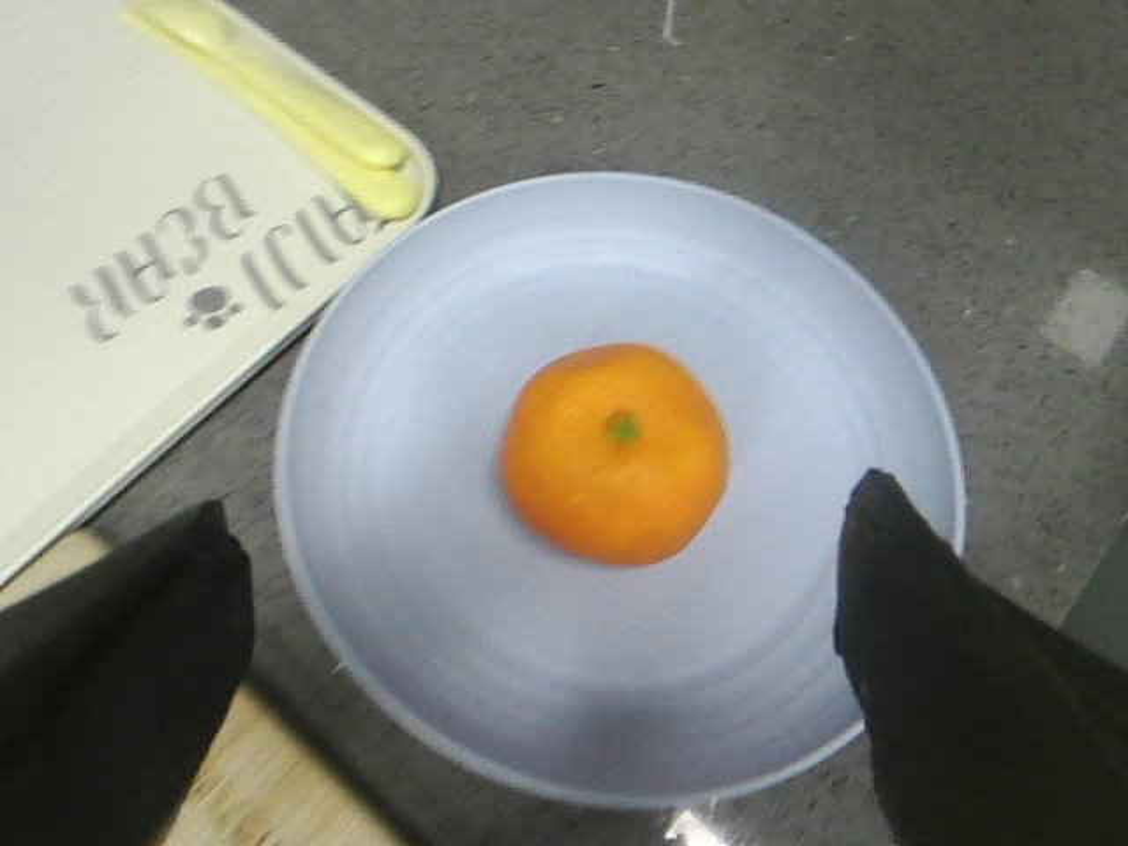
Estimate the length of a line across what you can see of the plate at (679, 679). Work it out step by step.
Real size ≈ 21.8 cm
Edges: (458, 762), (763, 210)
Size in pixels = √((763 − 458)² + (762 − 210)²) = 631 px
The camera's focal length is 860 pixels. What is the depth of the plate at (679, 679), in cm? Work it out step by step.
Distance from the camera = focal length × real size ÷ size in pixels = 860 × 21.8 ÷ 631 = 29.7 cm
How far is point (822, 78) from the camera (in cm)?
39.4
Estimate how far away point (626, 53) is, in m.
0.40
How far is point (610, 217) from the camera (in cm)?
33.6
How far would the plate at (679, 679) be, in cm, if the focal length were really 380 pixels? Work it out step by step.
Distance from the camera = focal length × real size ÷ size in pixels = 380 × 21.8 ÷ 631 = 13.1 cm
